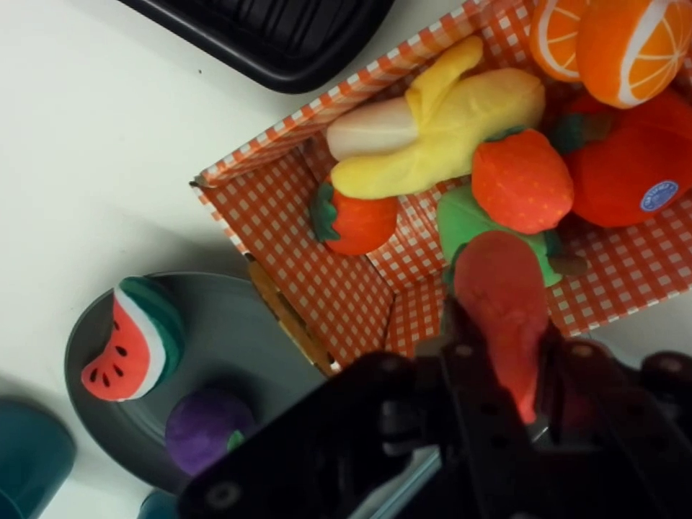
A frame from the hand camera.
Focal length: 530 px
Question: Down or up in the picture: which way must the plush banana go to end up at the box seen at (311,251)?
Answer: down

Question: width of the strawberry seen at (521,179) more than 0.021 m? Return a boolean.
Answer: true

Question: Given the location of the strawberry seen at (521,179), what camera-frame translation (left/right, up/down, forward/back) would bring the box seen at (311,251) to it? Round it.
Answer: right: 0.11 m, up: 0.03 m, back: 0.06 m

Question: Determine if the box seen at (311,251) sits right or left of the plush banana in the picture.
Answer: left

